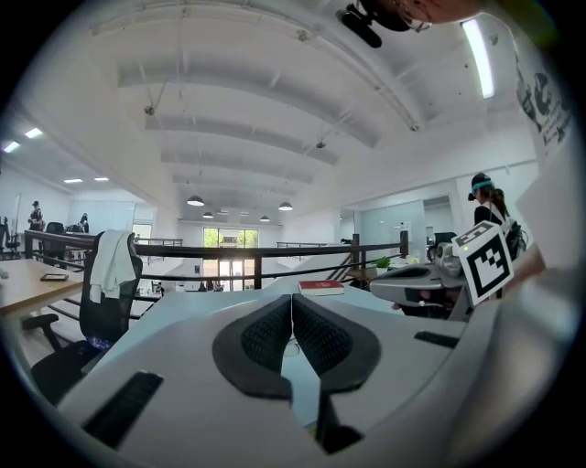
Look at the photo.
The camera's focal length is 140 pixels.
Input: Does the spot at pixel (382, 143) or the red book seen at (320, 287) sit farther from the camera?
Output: the spot at pixel (382, 143)
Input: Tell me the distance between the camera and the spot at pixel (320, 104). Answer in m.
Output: 2.35 m
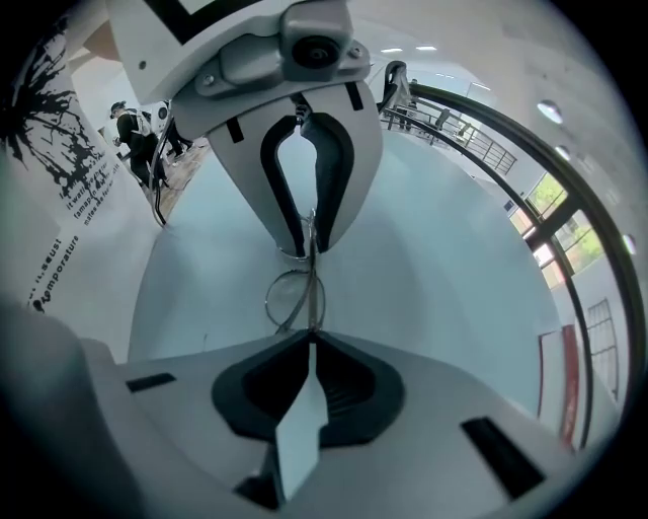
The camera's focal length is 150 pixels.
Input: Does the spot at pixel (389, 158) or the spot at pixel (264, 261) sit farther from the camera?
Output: the spot at pixel (389, 158)
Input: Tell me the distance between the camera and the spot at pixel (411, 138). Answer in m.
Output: 0.49 m
